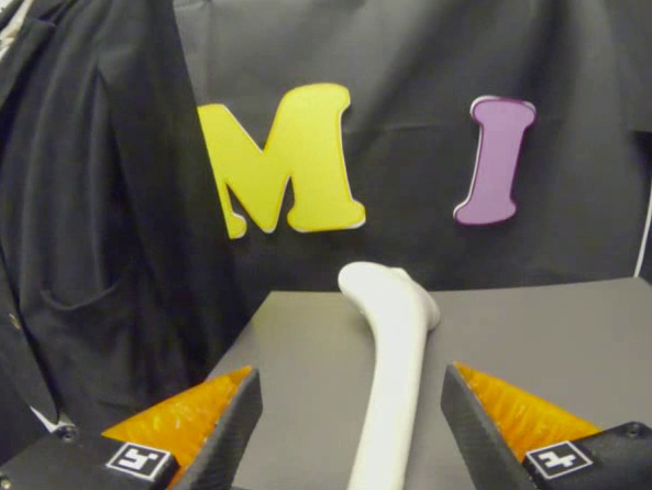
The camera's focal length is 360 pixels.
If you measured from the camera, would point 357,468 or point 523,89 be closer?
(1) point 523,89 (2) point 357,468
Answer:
2
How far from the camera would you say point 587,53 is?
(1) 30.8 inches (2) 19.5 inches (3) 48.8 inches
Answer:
2
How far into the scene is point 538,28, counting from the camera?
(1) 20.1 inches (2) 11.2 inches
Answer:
1
